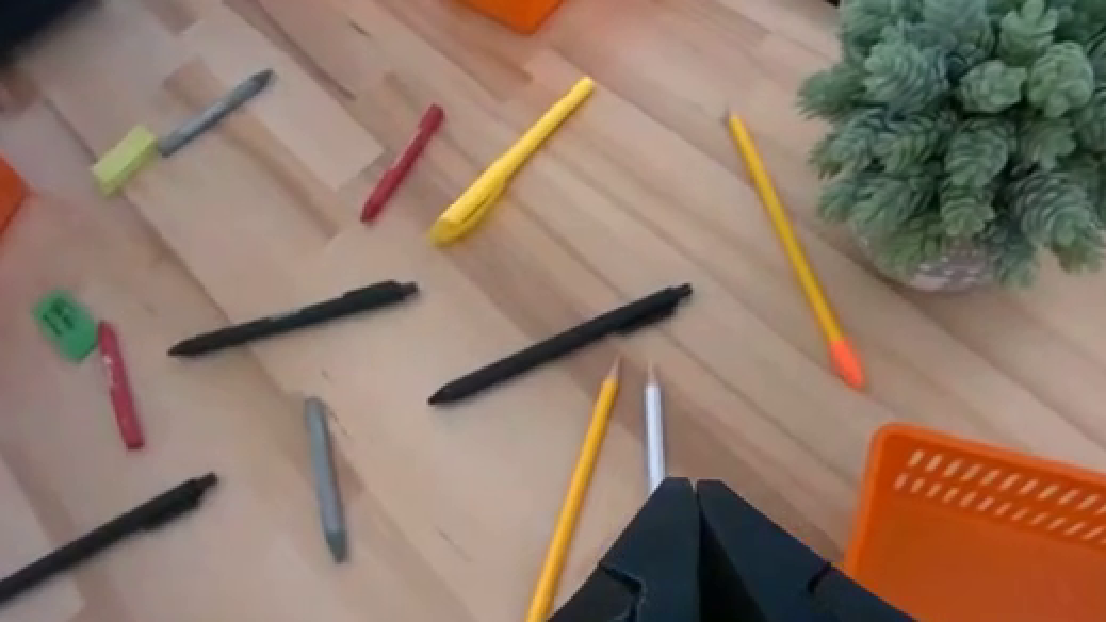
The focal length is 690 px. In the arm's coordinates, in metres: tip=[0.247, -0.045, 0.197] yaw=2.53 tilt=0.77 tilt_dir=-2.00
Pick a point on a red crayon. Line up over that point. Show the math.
Red crayon: at (403, 162)
Where the gripper would land: (738, 612)
Error right in the image: about -0.184 m
Error up in the image: about 0.256 m
Image right, in the arm's axes = (cos(yaw), sin(yaw)) = (cos(2.53), sin(2.53)) = (-0.819, 0.574)
Image up, in the arm's axes = (-sin(yaw), cos(yaw)) = (-0.574, -0.819)
Move = error right * image right + error up * image up = -0.184 * (-0.819, 0.574) + 0.256 * (-0.574, -0.819) = (0.004, -0.315) m
Target = tip + move = (0.247, -0.045) + (0.004, -0.315) = (0.251, -0.360) m
Length of the move = sqrt(0.004^2 + (-0.315)^2) = 0.315 m
Already lined up (within 0.02 m)? 0.315 >= 0.02, so no
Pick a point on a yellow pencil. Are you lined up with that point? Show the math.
Yellow pencil: at (576, 497)
Where the gripper would land: (738, 612)
Error right in the image: about -0.073 m
Error up in the image: about 0.052 m
Image right, in the arm's axes = (cos(yaw), sin(yaw)) = (cos(2.53), sin(2.53)) = (-0.819, 0.574)
Image up, in the arm's axes = (-sin(yaw), cos(yaw)) = (-0.574, -0.819)
Move = error right * image right + error up * image up = -0.073 * (-0.819, 0.574) + 0.052 * (-0.574, -0.819) = (0.030, -0.084) m
Target = tip + move = (0.247, -0.045) + (0.030, -0.084) = (0.277, -0.129) m
Length of the move = sqrt(0.030^2 + (-0.084)^2) = 0.089 m
Lined up (within 0.02 m)? 0.089 >= 0.02, so no
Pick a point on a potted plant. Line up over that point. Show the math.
Potted plant: at (1004, 118)
Where the gripper would land: (738, 612)
Error right in the image: about 0.104 m
Error up in the image: about 0.155 m
Image right, in the arm's axes = (cos(yaw), sin(yaw)) = (cos(2.53), sin(2.53)) = (-0.819, 0.574)
Image up, in the arm's axes = (-sin(yaw), cos(yaw)) = (-0.574, -0.819)
Move = error right * image right + error up * image up = 0.104 * (-0.819, 0.574) + 0.155 * (-0.574, -0.819) = (-0.174, -0.067) m
Target = tip + move = (0.247, -0.045) + (-0.174, -0.067) = (0.073, -0.112) m
Length of the move = sqrt((-0.174)^2 + (-0.067)^2) = 0.186 m
Already lined up (within 0.02 m)? 0.186 >= 0.02, so no
